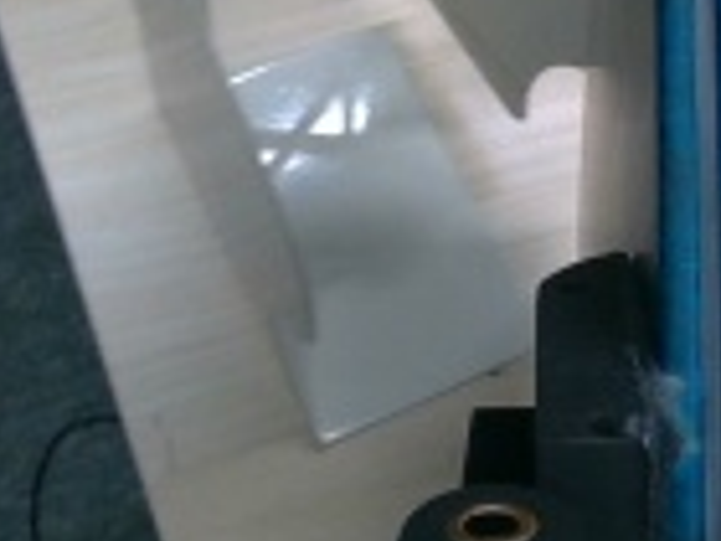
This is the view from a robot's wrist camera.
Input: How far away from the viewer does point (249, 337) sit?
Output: Roughly 15.2 in.
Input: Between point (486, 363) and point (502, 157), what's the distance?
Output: It comes to 3.1 in.
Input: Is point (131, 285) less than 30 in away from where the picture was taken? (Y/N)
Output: Y.
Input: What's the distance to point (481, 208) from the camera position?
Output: It's roughly 16.0 in from the lens.
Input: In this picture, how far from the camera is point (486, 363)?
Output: I'd estimate 15.2 in.
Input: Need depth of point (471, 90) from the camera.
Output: Depth: 16.6 in.
